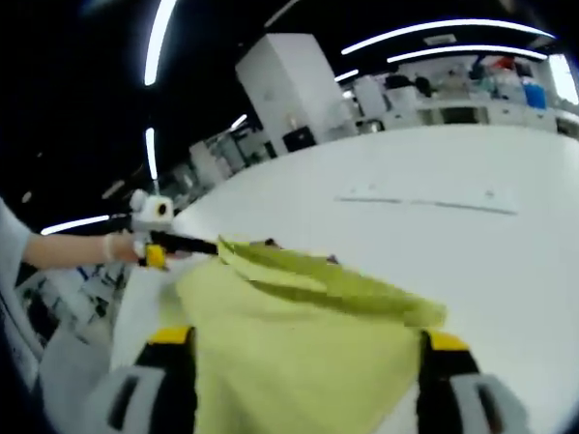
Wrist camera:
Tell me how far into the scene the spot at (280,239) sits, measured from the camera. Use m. 0.313 m
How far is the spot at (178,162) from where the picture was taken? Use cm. 499.1 cm
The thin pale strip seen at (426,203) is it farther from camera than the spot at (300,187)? no
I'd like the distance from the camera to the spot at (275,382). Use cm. 11.0 cm
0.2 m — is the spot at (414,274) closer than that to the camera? yes
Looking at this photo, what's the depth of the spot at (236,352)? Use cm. 15.0 cm
